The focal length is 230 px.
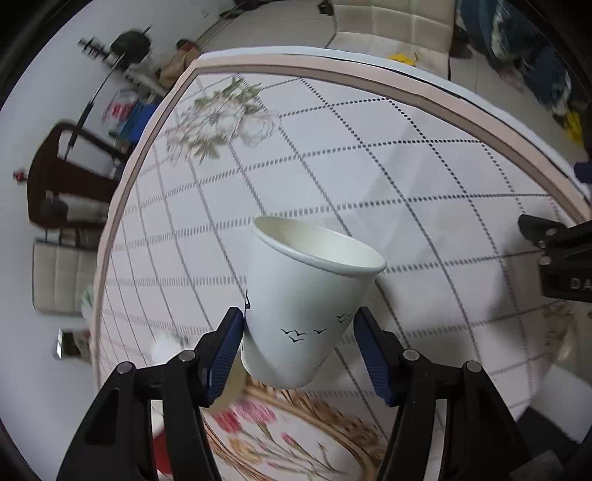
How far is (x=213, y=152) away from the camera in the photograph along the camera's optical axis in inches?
9.39

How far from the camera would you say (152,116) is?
0.961ft

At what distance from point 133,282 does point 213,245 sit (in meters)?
0.178

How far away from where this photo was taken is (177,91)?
281 millimetres

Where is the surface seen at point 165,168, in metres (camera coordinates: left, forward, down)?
(0.186, 0.266, -0.116)

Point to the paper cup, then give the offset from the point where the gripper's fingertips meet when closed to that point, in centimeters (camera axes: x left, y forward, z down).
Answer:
[307, 307], offset (-0.4, -4.4, -1.2)

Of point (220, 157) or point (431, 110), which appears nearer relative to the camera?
point (431, 110)

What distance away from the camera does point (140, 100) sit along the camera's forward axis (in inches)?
41.84

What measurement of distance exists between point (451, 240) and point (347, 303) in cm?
13.3

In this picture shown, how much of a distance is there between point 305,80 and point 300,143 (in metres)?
0.092

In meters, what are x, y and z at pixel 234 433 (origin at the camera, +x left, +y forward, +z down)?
(0.082, 0.214, 0.237)

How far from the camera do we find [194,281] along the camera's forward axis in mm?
236

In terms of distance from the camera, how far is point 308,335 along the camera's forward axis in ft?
0.304

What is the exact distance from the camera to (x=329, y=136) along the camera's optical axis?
197mm

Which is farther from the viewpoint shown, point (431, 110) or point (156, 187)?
point (156, 187)

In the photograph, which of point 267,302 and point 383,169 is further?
point 383,169

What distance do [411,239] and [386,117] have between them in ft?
0.392

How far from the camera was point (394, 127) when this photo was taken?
0.583ft

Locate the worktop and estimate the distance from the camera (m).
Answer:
[370, 178], 0.184 m
